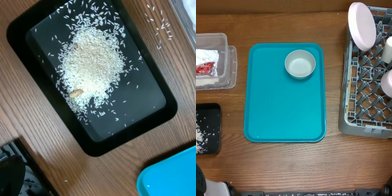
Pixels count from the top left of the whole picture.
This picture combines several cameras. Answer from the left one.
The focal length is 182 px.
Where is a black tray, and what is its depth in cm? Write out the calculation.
Position in the image: (156, 111)
Edge pixels: (44, 94), (142, 39)
Size in the image = √((142 − 44)² + (94 − 39)²) = 112 px
True size ≈ 20.9 cm
Distance = focal length × true size / size in the image = 182 × 20.9 / 112 = 34.0 cm
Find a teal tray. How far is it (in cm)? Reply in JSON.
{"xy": [177, 173], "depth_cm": 37.5}
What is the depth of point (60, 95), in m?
0.35
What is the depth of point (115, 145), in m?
0.36
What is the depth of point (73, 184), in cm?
40.0
